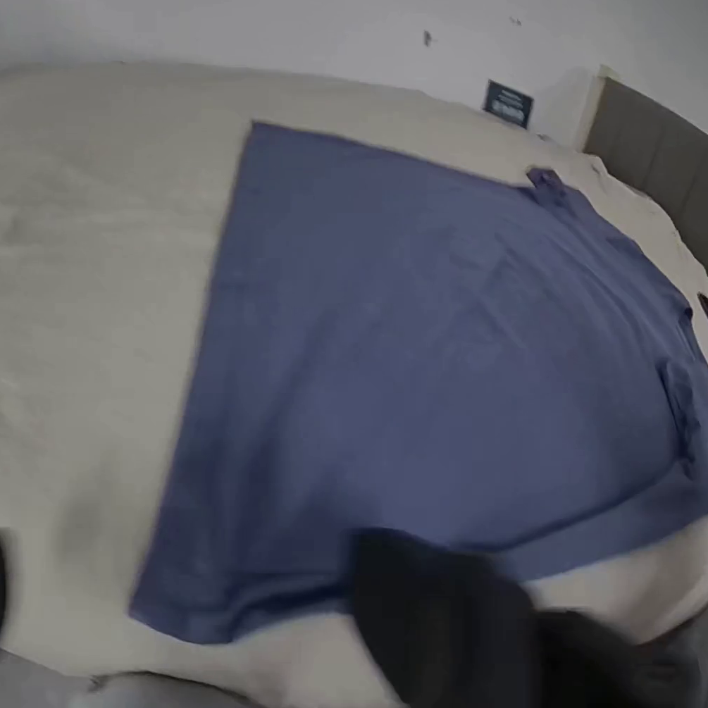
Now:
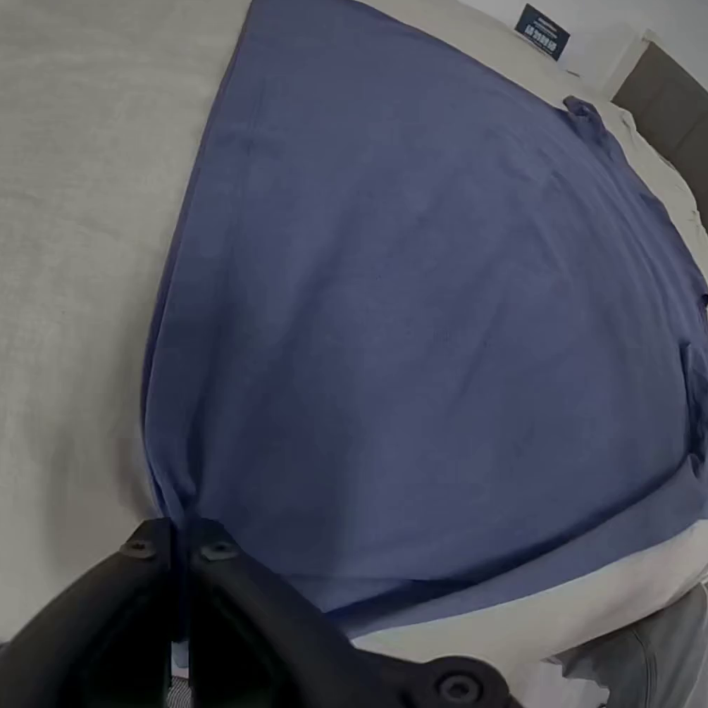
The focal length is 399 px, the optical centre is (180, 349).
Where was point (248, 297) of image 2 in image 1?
[245, 396]
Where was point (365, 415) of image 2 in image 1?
[333, 467]
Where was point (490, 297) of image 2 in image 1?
[435, 373]
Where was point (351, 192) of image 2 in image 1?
[319, 313]
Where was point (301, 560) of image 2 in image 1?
[295, 570]
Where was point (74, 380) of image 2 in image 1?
[133, 455]
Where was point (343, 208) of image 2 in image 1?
[312, 326]
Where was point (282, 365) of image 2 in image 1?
[271, 439]
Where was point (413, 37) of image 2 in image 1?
[377, 157]
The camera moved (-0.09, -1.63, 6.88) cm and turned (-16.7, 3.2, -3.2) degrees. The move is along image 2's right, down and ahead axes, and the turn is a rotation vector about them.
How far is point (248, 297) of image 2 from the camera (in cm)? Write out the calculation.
In image 1: (245, 396)
Lens distortion: small
Corrected for the turn = (245, 396) rotated by (16.7, -3.2, 3.2) degrees = (223, 282)
Disparity in x = 223 − 248 = -25 px
Pixels from centre = 223 − 180 = 43 px
Depth = (focal length × move right − pixels from centre × move ahead) / disparity = (399 × (-0.09) − 43 × 6.88) / (-25) = (-35.91 − 295.84) / (-25) = -331.75 / (-25) = 13.3 cm
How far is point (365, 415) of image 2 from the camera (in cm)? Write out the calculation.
In image 1: (333, 467)
Lens distortion: too large to triangulate
Depth by eye ≈ 12.9 cm
